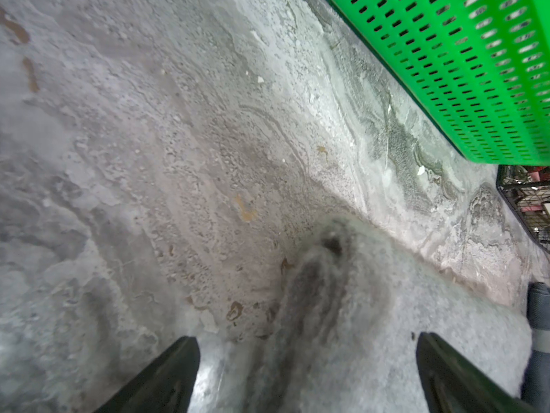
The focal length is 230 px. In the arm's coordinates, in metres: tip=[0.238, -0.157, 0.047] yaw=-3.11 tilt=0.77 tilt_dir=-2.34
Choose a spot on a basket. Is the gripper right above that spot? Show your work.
Basket: at (507, 69)
Spot straight below the gripper: (271, 312)
Offset right in the picture ≈ 0.110 m
Offset up in the picture ≈ 0.125 m
Picture right, in the arm's axes = (cos(yaw), sin(yaw)) = (cos(-3.11), sin(-3.11)) = (-1.000, -0.032)
Picture up, in the arm's axes = (-sin(yaw), cos(yaw)) = (0.032, -1.000)
Move = offset right × picture right + offset up × picture up = 0.110 × (-1.000, -0.032) + 0.125 × (0.032, -1.000) = (-0.106, -0.129) m
New position = tip + move = (0.238, -0.157) + (-0.106, -0.129) = (0.132, -0.286) m
Distance to move = √((-0.106)² + (-0.129)²) = 0.167 m
Lined up (within 0.02 m)? 0.167 ≥ 0.02, so no
